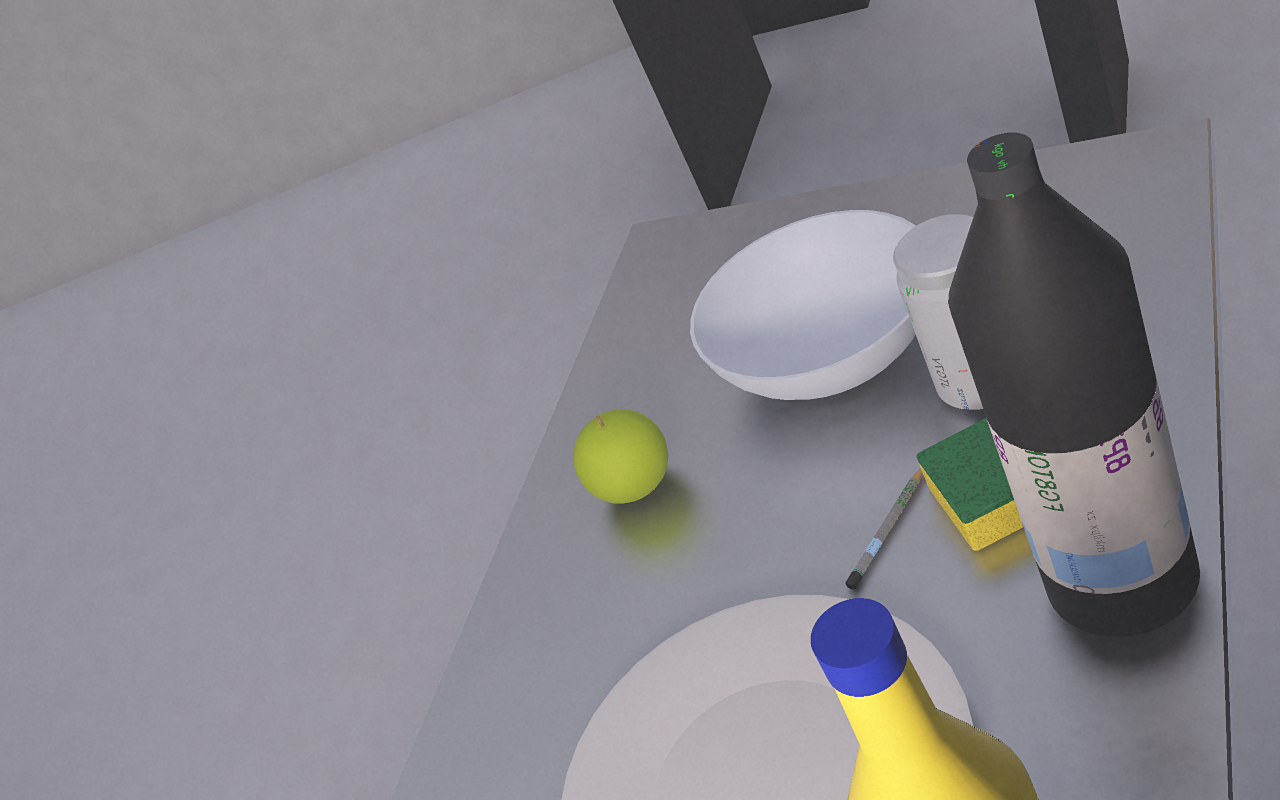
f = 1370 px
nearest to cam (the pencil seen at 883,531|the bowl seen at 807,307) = The pencil.
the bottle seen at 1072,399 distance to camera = 668 millimeters.
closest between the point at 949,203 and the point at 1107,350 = The point at 1107,350.
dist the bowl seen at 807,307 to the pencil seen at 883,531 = 262 millimeters.
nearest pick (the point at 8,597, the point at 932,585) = The point at 932,585.
